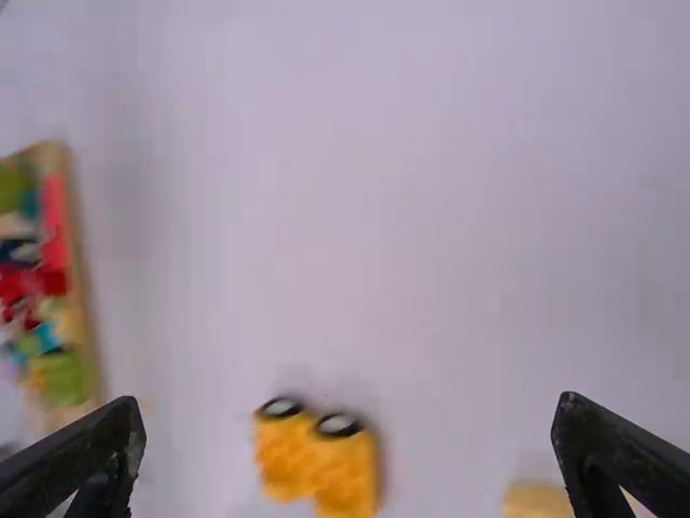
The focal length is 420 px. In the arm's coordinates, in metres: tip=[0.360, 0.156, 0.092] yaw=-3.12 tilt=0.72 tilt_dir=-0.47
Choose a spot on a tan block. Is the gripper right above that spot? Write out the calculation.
Tan block: at (536, 500)
Where the gripper would land: (521, 307)
Error right in the picture ≈ 0.013 m
Error up in the picture ≈ -0.087 m
Picture right, in the arm's axes = (cos(yaw), sin(yaw)) = (cos(-3.12), sin(-3.12)) = (-1.000, -0.022)
Picture up, in the arm's axes = (-sin(yaw), cos(yaw)) = (0.022, -1.000)
Move = error right × picture right + error up × picture up = 0.013 × (-1.000, -0.022) + (-0.087) × (0.022, -1.000) = (-0.015, 0.087) m
Target = tip + move = (0.360, 0.156) + (-0.015, 0.087) = (0.345, 0.243) m
Distance to move = √((-0.015)² + 0.087²) = 0.088 m
Lined up (within 0.02 m)? 0.088 ≥ 0.02, so no
